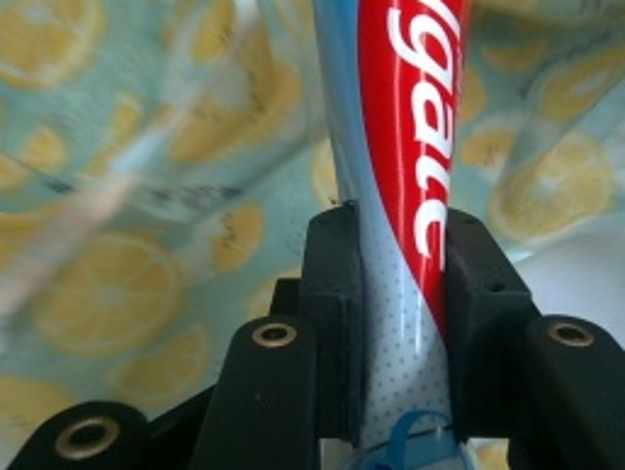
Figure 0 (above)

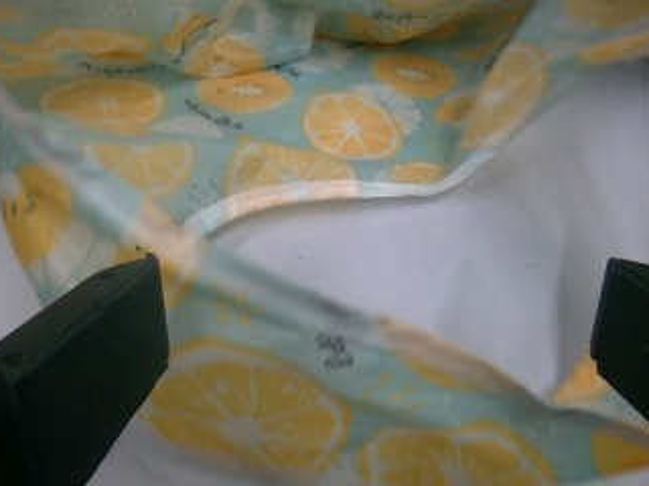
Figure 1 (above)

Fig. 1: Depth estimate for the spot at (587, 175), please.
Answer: Roughly 20.6 centimeters.
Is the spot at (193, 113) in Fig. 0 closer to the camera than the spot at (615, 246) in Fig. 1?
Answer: No.
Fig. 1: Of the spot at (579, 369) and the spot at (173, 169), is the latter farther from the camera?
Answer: Yes.
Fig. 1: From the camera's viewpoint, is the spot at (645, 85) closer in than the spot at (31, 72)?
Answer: No.
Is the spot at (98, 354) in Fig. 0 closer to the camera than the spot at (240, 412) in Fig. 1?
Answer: No.
